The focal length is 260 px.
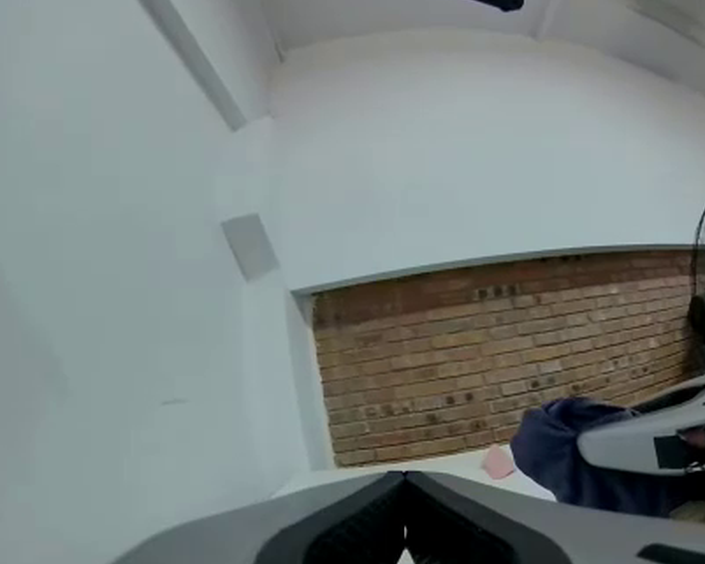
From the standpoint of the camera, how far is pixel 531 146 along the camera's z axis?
3.411 feet

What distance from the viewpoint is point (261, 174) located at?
0.971 m

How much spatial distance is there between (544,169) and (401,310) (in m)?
0.905

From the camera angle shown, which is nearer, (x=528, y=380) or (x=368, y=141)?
(x=528, y=380)

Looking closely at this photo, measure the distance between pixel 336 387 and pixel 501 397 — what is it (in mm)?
685

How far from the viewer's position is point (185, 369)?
0.612 metres

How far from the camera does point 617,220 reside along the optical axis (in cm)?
85.8

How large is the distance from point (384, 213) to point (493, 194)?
1.477ft

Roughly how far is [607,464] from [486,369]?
95.0cm

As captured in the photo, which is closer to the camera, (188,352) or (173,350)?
(173,350)

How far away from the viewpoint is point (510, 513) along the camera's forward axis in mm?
48

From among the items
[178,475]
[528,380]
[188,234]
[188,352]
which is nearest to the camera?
[178,475]

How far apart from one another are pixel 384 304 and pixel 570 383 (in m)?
0.879

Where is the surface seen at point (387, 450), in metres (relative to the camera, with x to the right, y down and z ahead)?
(0.122, 0.665, 0.901)

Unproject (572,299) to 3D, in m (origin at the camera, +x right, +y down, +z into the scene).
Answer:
(0.958, 0.032, 0.930)

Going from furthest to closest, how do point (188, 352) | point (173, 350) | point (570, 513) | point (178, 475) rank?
point (188, 352), point (173, 350), point (178, 475), point (570, 513)

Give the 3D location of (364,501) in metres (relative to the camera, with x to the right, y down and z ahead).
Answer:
(0.001, 0.071, 0.068)

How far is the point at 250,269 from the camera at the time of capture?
100.7cm

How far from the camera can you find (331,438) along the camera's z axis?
965mm

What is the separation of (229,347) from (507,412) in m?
1.058

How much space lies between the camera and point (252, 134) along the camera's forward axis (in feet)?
3.507

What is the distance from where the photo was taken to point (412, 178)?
107.3 centimetres
